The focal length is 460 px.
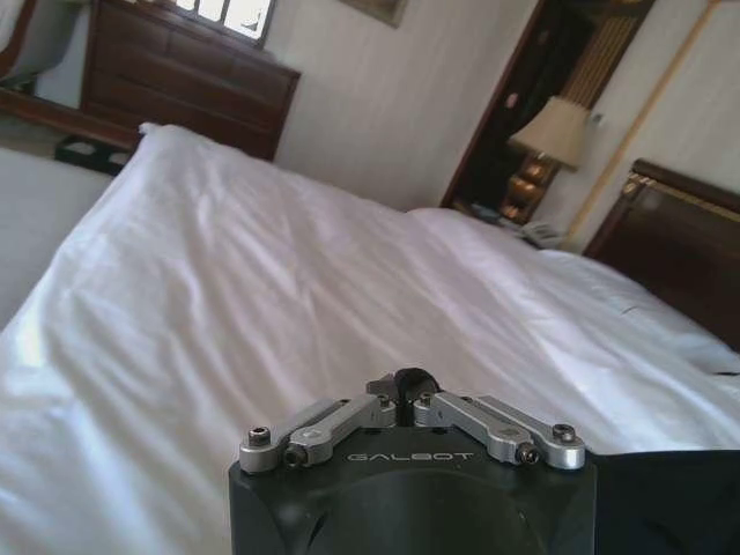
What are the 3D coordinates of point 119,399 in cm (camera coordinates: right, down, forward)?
(-27.2, 12.6, 49.3)

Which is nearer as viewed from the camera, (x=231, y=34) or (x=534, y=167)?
(x=534, y=167)

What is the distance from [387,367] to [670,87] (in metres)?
2.30

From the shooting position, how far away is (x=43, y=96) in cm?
280.1

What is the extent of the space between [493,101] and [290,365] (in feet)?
11.11

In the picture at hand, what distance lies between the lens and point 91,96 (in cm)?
256.5

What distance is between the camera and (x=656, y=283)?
2.02 meters

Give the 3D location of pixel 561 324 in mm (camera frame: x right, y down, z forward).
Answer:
(498, 107, 1181)

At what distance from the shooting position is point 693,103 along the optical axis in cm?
208.0

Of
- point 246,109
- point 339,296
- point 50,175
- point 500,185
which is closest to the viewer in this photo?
point 339,296

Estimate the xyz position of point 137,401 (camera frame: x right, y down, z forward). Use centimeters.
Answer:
(-25.7, 13.1, 50.2)

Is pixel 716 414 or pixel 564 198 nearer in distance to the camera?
pixel 716 414

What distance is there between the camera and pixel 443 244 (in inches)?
64.34

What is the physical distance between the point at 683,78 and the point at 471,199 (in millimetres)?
1800

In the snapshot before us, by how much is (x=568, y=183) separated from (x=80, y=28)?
2.98m

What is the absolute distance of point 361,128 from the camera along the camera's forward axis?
349.1 cm

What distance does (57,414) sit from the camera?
0.44 metres

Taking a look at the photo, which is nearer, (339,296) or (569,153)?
(339,296)

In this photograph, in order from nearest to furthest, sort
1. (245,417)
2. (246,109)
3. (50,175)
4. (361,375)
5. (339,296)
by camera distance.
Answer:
(245,417) < (361,375) < (339,296) < (50,175) < (246,109)

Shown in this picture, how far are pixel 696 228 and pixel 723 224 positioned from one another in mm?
100

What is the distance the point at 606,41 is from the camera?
2.61 m

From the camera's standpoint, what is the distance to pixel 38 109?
135.3 centimetres

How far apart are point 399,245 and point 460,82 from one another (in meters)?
2.63
